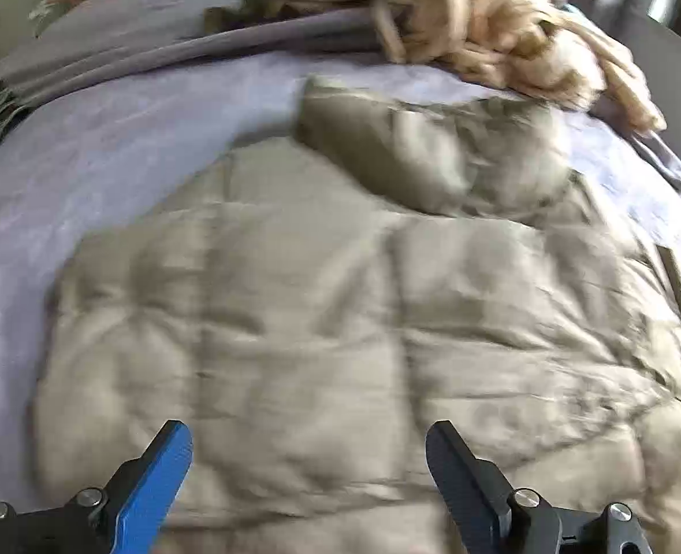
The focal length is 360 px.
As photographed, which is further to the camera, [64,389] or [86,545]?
[64,389]

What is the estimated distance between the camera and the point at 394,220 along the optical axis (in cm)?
21.0

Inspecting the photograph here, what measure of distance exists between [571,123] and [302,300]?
0.512m

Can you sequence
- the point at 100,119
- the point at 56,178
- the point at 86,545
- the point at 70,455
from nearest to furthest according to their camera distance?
the point at 86,545
the point at 70,455
the point at 56,178
the point at 100,119

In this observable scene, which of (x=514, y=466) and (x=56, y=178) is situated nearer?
(x=514, y=466)

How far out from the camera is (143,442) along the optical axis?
0.122m

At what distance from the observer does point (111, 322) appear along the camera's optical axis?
0.150 m

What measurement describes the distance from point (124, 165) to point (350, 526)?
32.1 centimetres

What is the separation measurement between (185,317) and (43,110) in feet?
1.592

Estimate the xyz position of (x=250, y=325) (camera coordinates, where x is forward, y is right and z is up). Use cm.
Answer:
(15.9, -4.1, -2.2)

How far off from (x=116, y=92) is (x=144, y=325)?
0.389 m

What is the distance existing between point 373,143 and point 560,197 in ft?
0.529

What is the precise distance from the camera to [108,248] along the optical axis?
0.172 m

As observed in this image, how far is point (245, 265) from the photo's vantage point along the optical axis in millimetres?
173

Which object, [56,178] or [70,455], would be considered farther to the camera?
[56,178]

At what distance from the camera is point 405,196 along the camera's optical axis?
0.231 m

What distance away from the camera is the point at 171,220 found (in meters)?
0.185

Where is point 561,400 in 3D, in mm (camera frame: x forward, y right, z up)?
(153, 117, -59)

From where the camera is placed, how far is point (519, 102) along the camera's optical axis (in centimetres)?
27.4

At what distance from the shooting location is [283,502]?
0.123 meters

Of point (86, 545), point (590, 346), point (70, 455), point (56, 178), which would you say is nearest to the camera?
point (86, 545)

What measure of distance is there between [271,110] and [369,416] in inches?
12.02

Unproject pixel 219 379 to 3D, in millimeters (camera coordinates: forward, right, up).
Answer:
(143, -52, -44)
